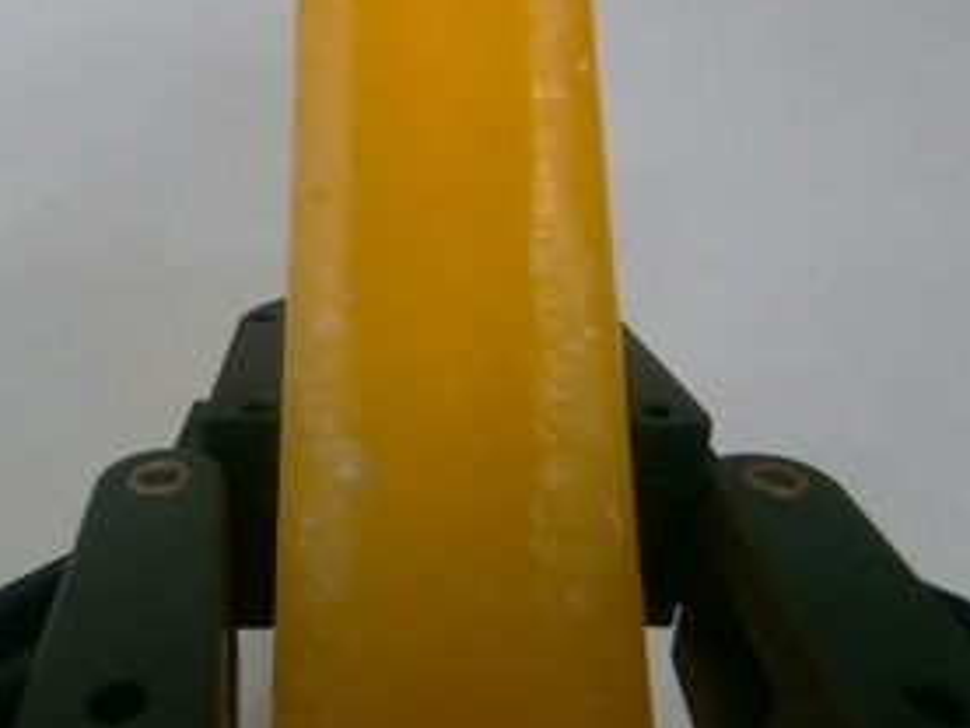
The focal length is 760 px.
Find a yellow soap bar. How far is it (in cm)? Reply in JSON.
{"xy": [463, 670], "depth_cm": 6.7}
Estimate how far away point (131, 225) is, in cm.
17.7
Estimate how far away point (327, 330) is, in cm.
7.7
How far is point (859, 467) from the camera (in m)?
0.17
